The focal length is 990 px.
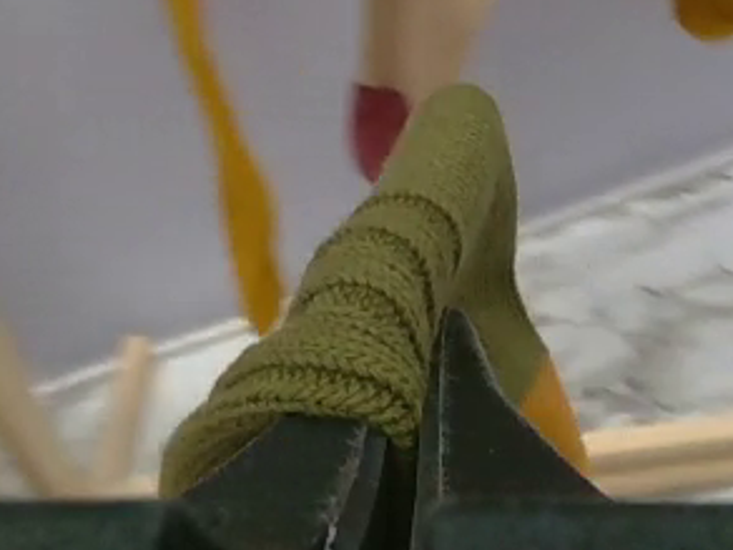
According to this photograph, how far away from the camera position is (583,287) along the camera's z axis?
0.611 meters

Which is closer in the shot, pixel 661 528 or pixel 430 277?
pixel 661 528

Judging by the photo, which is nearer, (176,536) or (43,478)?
(176,536)

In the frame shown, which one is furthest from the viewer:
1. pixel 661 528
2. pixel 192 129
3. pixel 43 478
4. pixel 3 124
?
pixel 192 129

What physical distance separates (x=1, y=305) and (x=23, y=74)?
0.144 meters

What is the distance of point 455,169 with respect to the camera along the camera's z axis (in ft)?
0.460

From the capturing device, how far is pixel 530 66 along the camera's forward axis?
605 mm

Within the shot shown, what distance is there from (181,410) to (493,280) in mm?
455

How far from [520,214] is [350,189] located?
0.128 metres

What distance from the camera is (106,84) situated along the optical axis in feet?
1.730

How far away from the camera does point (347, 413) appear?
10.3 cm

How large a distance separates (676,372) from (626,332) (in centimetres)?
4.2

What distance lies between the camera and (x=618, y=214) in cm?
65.7

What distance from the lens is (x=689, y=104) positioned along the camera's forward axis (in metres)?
0.663

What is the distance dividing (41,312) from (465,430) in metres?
0.535

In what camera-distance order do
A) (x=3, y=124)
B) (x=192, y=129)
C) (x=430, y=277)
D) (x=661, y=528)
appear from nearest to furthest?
1. (x=661, y=528)
2. (x=430, y=277)
3. (x=3, y=124)
4. (x=192, y=129)

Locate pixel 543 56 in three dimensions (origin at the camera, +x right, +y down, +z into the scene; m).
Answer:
(0.111, -0.137, 0.604)

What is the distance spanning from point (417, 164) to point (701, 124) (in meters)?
0.593

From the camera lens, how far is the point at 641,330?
573mm

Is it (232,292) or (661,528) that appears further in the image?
(232,292)

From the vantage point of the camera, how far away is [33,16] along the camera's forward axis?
0.496 metres

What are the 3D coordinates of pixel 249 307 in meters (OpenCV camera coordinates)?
(-0.045, 0.012, 0.398)

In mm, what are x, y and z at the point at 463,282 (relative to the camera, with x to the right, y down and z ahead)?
(14, 1, 142)
